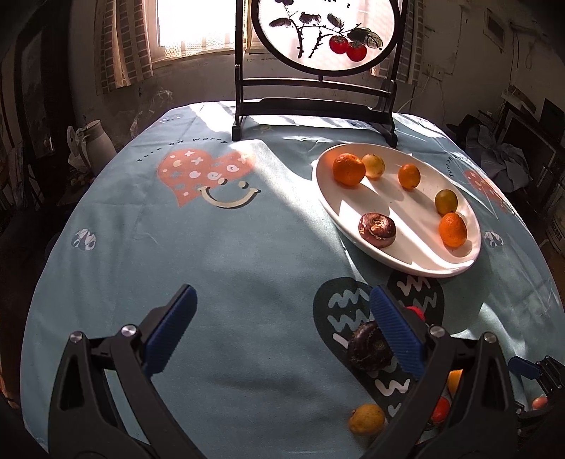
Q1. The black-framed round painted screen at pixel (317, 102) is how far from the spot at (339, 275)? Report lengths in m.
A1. ~0.388 m

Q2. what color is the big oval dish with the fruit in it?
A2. The oval dish is white.

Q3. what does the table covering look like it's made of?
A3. It looks like a thin sheet of plastic or fabric.

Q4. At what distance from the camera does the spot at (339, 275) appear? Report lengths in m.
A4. ~0.201 m

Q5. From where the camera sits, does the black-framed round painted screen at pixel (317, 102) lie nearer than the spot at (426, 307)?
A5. no

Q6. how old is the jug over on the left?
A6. Can't tell from the photo.

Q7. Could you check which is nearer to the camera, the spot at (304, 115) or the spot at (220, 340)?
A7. the spot at (220, 340)

